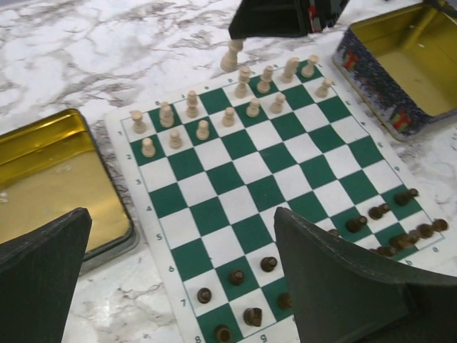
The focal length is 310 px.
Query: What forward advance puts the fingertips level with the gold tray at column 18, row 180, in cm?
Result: 15.4
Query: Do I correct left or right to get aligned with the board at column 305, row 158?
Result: right
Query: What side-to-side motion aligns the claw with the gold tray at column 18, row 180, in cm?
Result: 20.7 to the left
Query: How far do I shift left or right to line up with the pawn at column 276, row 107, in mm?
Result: 117 to the right
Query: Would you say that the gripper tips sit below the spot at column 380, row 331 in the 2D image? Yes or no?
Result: no
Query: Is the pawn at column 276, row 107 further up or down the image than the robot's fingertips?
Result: up
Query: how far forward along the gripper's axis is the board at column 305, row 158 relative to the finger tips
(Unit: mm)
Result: 185
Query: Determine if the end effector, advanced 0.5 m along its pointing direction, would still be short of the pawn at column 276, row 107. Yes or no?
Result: no
